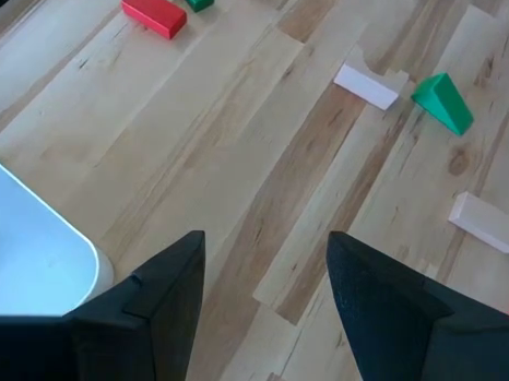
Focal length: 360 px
If this picture were rotated 90 degrees clockwise, which of the plain wooden block located at (475, 216) or the green block located at (437, 96) would be further left?
the plain wooden block
With a gradient filter shading the lower part of the frame, which of the plain wooden block located at (475, 216) or the green block located at (437, 96) receives heavier shading?
the plain wooden block
